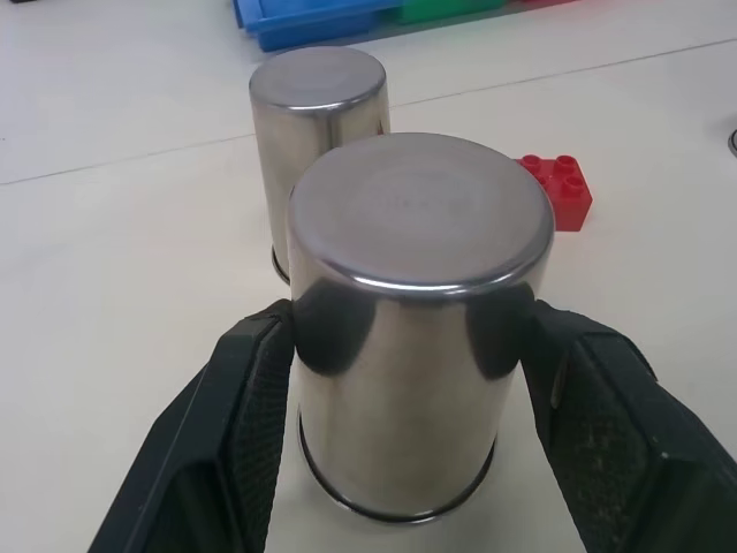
Work out whether the spot at pixel column 317, row 417 or the spot at pixel column 241, row 340 is the more distant one.
Answer: The spot at pixel column 317, row 417
Work out whether the spot at pixel column 226, row 409 or the spot at pixel column 289, row 75 is the more distant one.
Answer: The spot at pixel column 289, row 75
Work out whether the spot at pixel column 324, row 227 or the spot at pixel column 177, row 424 is the more distant one.
Answer: The spot at pixel column 324, row 227
I want to know how far the spot at pixel column 381, row 297 is from the camera.
Answer: Roughly 7.5 cm
